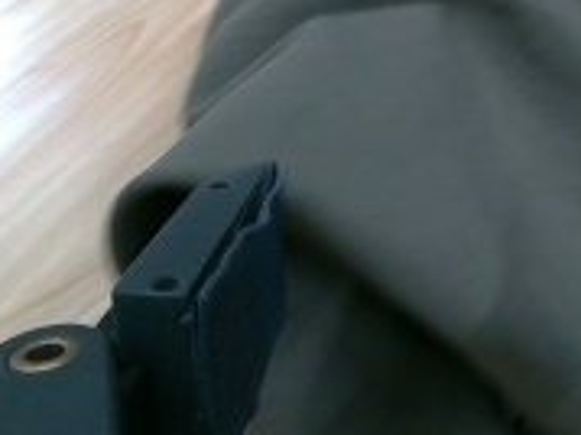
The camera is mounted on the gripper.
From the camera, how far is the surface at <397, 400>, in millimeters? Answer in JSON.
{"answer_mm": 191}
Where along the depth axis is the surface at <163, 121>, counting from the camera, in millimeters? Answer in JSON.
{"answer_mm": 280}
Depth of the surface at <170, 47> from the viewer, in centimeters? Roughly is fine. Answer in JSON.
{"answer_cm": 30}
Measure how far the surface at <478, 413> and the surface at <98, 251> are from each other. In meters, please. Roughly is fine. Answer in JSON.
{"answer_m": 0.14}
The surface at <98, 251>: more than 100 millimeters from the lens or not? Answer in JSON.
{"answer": true}
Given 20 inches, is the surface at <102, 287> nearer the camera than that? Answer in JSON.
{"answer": true}
